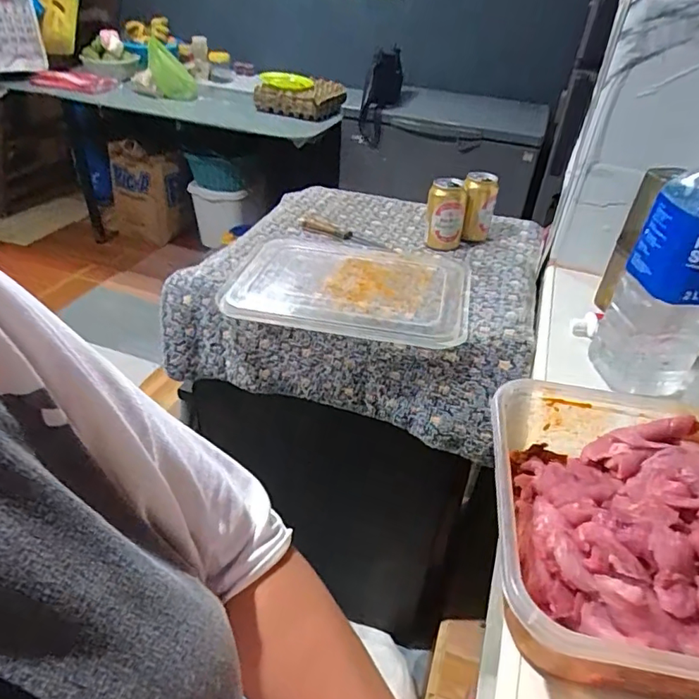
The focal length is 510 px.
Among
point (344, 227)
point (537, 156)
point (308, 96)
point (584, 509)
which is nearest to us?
point (584, 509)

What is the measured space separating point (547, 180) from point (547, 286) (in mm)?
1203

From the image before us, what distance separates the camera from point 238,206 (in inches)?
105.26

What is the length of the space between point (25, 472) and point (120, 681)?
0.077 metres

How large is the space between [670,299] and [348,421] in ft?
2.884

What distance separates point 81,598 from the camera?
17.2 centimetres

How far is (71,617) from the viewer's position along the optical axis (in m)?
0.167

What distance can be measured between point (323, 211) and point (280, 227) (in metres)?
0.136

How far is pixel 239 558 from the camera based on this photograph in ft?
0.949

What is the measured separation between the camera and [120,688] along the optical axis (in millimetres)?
172

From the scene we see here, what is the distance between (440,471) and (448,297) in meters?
0.611

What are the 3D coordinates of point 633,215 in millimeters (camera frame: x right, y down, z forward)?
(405, -191, 734)

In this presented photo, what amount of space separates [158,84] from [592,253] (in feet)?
7.370

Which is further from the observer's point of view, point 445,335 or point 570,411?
point 445,335

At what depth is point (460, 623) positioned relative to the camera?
1109 mm

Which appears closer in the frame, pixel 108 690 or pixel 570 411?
pixel 108 690

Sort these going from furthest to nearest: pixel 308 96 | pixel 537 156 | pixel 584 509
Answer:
1. pixel 308 96
2. pixel 537 156
3. pixel 584 509

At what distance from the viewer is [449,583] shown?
1271mm

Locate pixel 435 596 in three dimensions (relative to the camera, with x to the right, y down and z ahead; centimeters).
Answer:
(21.1, 61.0, 127.1)

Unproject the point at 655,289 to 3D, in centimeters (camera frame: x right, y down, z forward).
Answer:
(33.5, -6.5, 56.4)

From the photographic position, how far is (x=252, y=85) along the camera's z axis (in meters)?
2.479

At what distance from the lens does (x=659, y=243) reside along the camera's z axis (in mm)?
545
